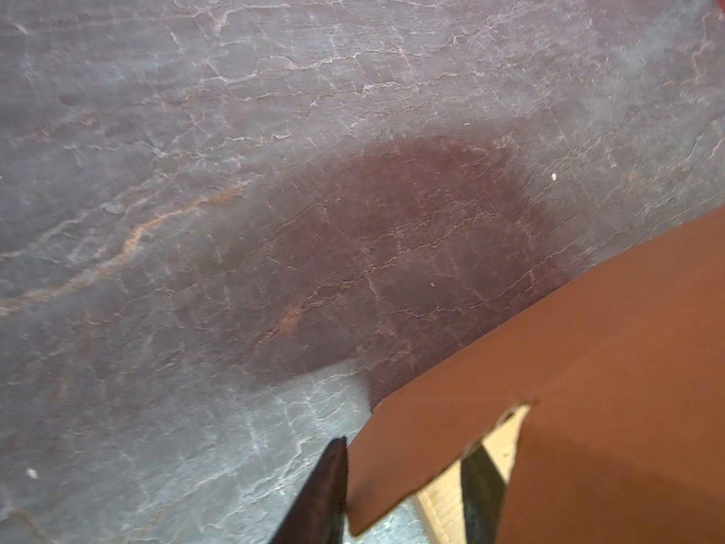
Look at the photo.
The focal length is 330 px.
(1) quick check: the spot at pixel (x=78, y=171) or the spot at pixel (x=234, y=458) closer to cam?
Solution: The spot at pixel (x=234, y=458)
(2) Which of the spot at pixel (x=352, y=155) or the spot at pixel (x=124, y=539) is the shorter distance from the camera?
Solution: The spot at pixel (x=124, y=539)
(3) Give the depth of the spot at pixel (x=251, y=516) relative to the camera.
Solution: About 0.203 m
